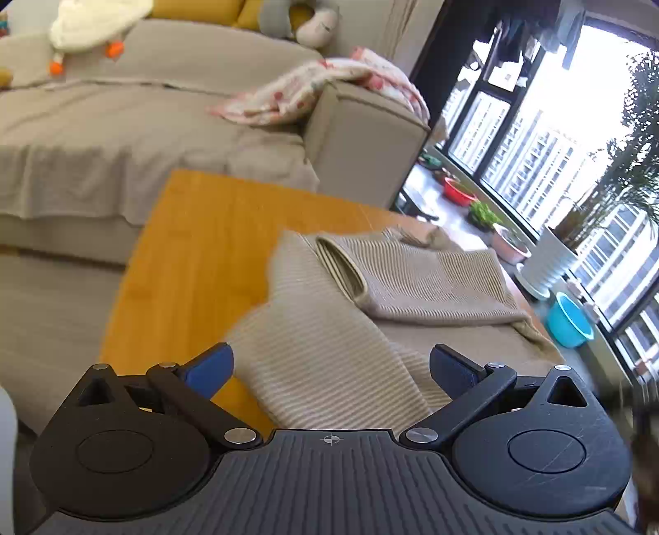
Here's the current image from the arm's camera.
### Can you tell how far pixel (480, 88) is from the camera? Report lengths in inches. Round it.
Maybe 102 in.

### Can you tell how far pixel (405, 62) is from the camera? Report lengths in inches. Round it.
Maybe 35 in.

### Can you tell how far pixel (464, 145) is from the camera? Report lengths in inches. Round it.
Maybe 115 in.

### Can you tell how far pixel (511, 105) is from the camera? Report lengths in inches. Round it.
Maybe 87 in.

